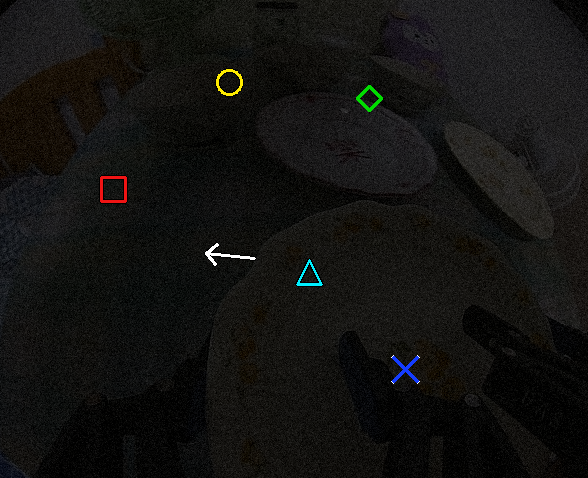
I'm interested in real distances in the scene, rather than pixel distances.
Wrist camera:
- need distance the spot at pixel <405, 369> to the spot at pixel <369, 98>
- 37.7 cm.
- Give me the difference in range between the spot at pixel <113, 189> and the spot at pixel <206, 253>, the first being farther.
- 3.0 cm.
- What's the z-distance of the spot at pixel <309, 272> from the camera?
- 12.9 cm.
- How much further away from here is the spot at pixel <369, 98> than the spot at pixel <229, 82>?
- 12.3 cm.
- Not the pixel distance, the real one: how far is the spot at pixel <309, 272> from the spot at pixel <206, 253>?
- 8.1 cm.
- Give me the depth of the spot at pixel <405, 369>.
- 11.5 cm.
